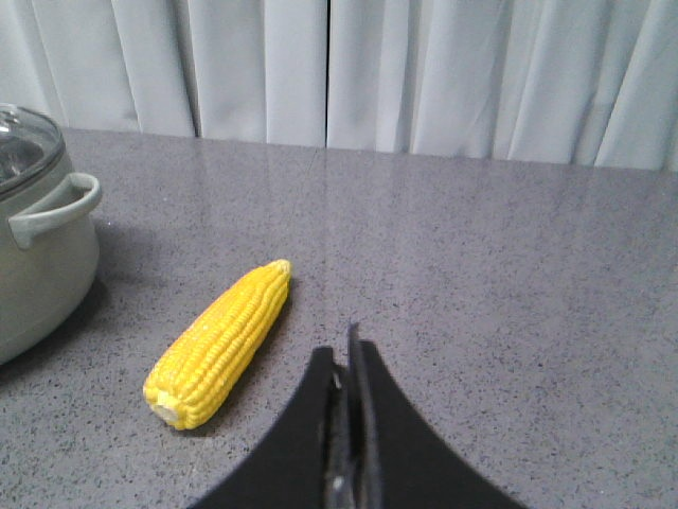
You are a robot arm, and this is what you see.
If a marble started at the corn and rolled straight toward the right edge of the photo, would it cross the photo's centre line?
yes
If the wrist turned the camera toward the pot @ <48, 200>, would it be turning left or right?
left
